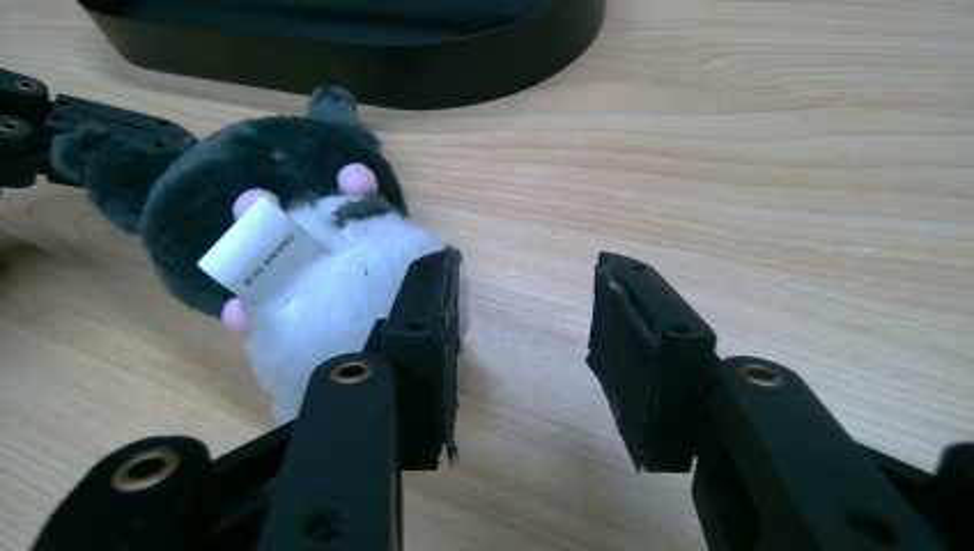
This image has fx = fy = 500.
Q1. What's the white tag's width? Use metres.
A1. 0.013 meters

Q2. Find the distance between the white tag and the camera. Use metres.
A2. 0.088 meters

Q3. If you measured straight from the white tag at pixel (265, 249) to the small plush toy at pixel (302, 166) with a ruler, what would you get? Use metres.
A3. 0.035 meters

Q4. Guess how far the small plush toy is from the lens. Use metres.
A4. 0.116 meters

